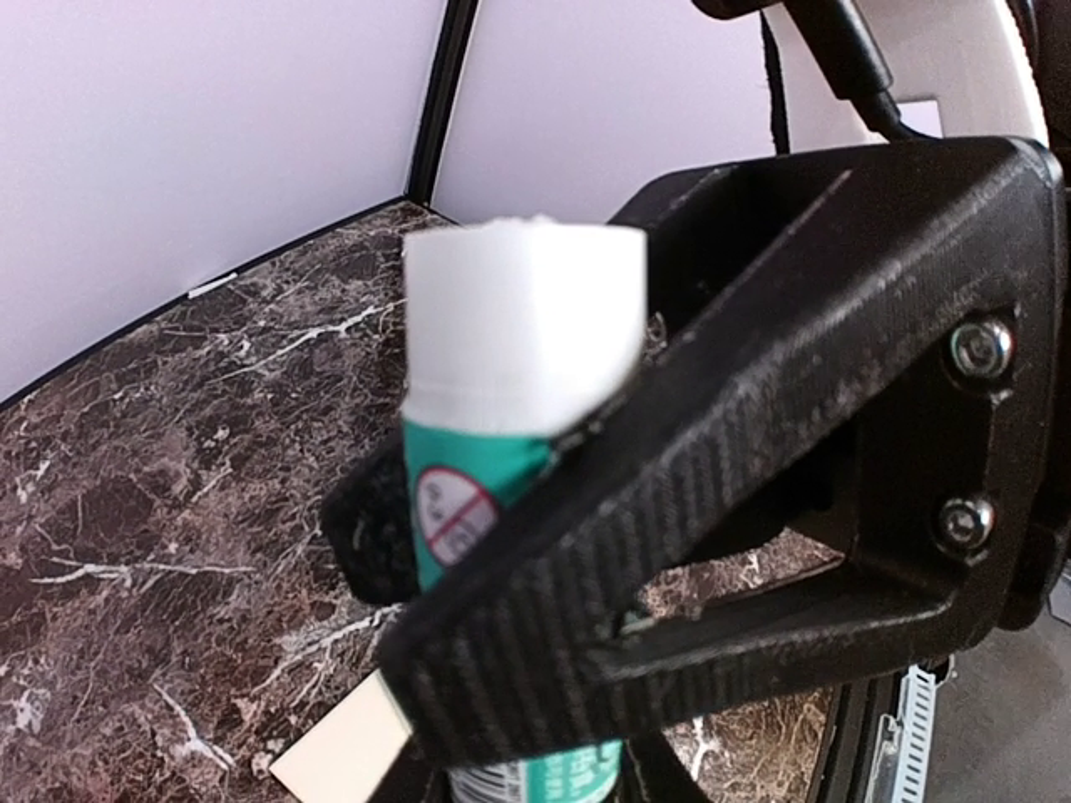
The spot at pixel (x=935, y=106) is 365 millimetres above the table.
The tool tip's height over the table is 261 millimetres.
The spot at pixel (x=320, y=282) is 0 millimetres above the table.
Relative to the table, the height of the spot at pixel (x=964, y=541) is 327 millimetres.
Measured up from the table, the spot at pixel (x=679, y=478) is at 332 millimetres.
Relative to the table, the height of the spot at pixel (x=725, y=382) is 338 millimetres.
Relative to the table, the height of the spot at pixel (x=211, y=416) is 0 millimetres.
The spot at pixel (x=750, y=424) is 336 millimetres above the table.
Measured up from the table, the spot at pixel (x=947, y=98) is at 367 millimetres.
